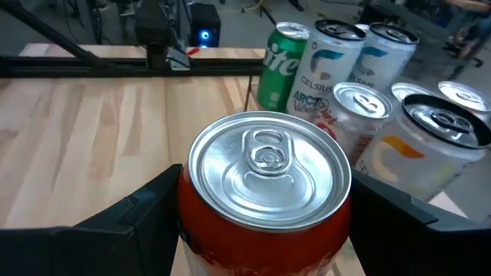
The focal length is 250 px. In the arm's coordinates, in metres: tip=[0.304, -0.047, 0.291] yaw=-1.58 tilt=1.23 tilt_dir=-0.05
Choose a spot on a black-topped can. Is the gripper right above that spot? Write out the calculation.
Black-topped can: at (433, 141)
Going straight down, the gripper lands at: (268, 178)
Offset right in the picture ~ 0.103 m
Offset up in the picture ~ 0.038 m
Picture right, in the arm's axes = (cos(yaw), sin(yaw)) = (cos(-1.58), sin(-1.58)) = (-0.009, -1.000)
Picture up, in the arm's axes = (-sin(yaw), cos(yaw)) = (1.000, -0.009)
Move = offset right * picture right + offset up * picture up = 0.103 * (-0.009, -1.000) + 0.038 * (1.000, -0.009) = (0.037, -0.103) m
Target = tip + move = (0.304, -0.047) + (0.037, -0.103) = (0.341, -0.150) m
Distance to move = sqrt(0.037**2 + (-0.103)**2) = 0.109 m
Lined up (within 0.02 m)? 0.109 >= 0.02, so no
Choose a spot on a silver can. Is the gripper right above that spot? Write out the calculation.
Silver can: at (355, 110)
Going straight down, the gripper lands at: (268, 178)
Offset right in the picture ~ 0.088 m
Offset up in the picture ~ 0.105 m
Picture right, in the arm's axes = (cos(yaw), sin(yaw)) = (cos(-1.58), sin(-1.58)) = (-0.009, -1.000)
Picture up, in the arm's axes = (-sin(yaw), cos(yaw)) = (1.000, -0.009)
Move = offset right * picture right + offset up * picture up = 0.088 * (-0.009, -1.000) + 0.105 * (1.000, -0.009) = (0.104, -0.089) m
Target = tip + move = (0.304, -0.047) + (0.104, -0.089) = (0.408, -0.136) m
Distance to move = sqrt(0.104**2 + (-0.089)**2) = 0.137 m
Lined up (within 0.02 m)? 0.137 >= 0.02, so no
